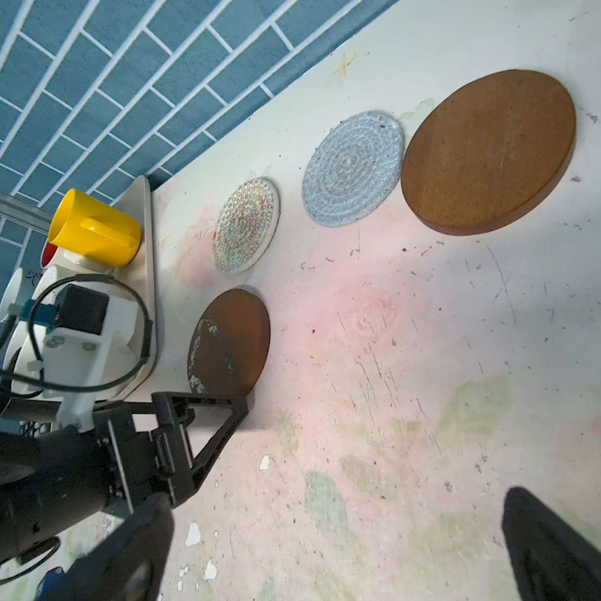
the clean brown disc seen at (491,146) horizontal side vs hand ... right
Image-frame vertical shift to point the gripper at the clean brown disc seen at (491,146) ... up
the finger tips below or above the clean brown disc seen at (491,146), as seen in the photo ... below
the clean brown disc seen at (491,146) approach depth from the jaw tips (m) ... 0.185
